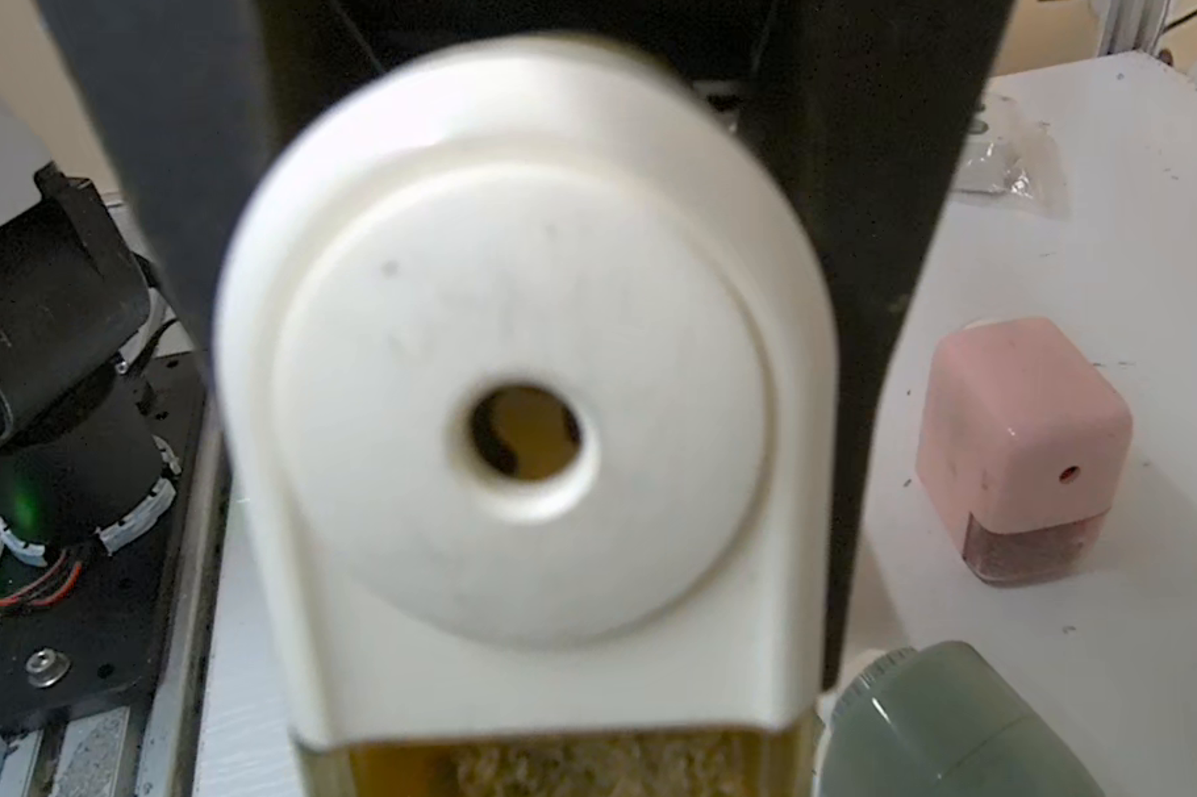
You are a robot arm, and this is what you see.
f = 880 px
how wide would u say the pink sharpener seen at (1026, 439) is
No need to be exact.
roughly 8 cm
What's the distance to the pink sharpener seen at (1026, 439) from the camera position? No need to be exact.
32 cm.
